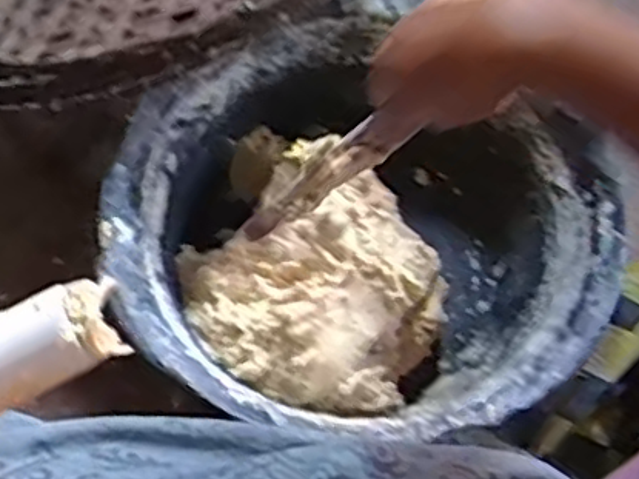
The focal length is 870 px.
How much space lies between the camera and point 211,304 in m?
0.761

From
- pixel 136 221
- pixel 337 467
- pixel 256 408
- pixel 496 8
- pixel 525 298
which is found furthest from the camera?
pixel 525 298

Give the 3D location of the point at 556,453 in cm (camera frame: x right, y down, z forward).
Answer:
(21.7, 19.6, 82.8)

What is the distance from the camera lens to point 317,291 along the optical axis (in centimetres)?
75.6

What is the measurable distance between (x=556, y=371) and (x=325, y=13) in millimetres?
381

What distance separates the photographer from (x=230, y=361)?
2.386ft

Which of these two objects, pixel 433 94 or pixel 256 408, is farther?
pixel 256 408

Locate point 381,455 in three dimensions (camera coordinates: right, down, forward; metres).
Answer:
(0.037, 0.132, 0.547)

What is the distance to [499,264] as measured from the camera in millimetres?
876

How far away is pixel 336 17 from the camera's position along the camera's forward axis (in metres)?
0.815

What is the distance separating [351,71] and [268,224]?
0.288 metres

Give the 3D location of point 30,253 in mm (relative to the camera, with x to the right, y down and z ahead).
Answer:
(-291, 14, 869)

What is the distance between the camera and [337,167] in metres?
0.561

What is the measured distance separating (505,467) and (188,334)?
29.1cm

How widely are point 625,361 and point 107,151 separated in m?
0.537

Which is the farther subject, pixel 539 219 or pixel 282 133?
pixel 282 133

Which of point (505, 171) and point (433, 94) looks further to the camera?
point (505, 171)

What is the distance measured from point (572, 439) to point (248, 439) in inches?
15.09

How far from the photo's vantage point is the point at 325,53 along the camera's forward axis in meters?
0.841

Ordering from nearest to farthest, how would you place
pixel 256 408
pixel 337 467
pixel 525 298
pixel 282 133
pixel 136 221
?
1. pixel 337 467
2. pixel 256 408
3. pixel 136 221
4. pixel 525 298
5. pixel 282 133

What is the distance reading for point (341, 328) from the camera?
75.2cm

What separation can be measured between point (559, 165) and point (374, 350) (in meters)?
0.234

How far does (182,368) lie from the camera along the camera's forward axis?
0.662m
